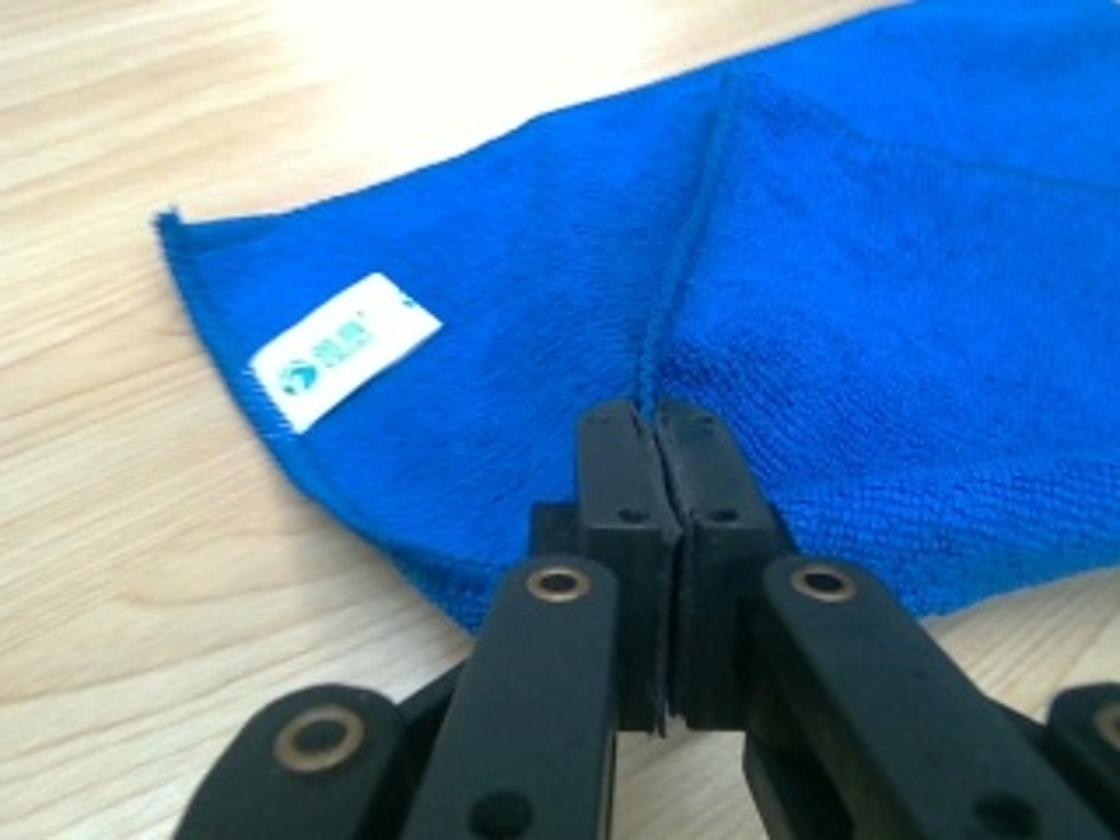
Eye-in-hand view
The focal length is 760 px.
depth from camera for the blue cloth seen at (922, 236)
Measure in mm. roughly 179 mm
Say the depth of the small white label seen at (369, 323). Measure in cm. roughly 15.4 cm
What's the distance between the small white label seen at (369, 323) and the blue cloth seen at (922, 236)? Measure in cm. roughly 13.0 cm
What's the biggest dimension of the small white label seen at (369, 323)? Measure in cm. roughly 3.4 cm
